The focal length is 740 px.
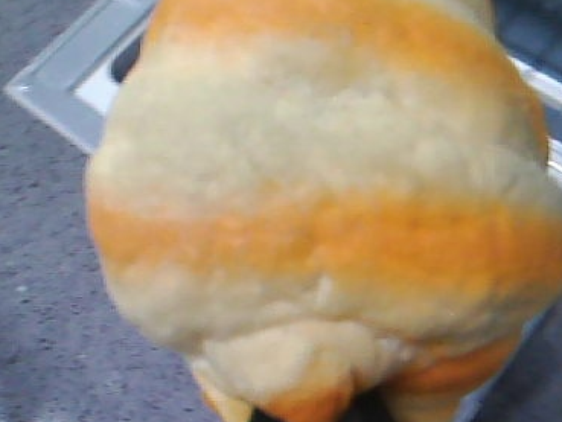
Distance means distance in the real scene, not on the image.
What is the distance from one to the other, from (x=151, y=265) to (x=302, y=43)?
3.7cm

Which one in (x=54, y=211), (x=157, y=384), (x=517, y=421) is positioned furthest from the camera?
(x=54, y=211)

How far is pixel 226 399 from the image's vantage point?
11.0 cm

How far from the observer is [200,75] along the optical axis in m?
0.11

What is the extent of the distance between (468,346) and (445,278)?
15mm

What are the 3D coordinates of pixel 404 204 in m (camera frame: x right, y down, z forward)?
(0.016, -0.001, 0.098)

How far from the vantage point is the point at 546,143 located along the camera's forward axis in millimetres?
119

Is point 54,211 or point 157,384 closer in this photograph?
point 157,384

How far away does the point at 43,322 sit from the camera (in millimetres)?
384

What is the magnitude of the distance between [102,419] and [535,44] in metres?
0.29

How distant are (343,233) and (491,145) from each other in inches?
1.07

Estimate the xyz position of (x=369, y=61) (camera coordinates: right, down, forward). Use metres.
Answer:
(0.012, -0.021, 0.105)

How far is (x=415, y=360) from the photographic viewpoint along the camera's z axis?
0.346ft

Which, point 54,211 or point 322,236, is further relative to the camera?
point 54,211

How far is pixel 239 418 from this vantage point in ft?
0.35

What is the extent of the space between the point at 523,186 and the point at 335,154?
0.093 feet

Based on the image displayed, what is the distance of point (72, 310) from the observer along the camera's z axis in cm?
38.6

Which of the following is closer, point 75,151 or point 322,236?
point 322,236

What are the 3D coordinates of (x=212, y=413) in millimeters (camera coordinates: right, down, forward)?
(-32, 96, 353)

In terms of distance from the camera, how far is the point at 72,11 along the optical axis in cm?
48.2

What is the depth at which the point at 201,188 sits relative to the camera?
0.10m

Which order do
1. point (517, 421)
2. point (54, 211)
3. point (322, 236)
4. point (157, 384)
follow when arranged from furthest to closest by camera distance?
point (54, 211) > point (157, 384) > point (517, 421) > point (322, 236)

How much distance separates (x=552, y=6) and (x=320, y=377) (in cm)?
36.8
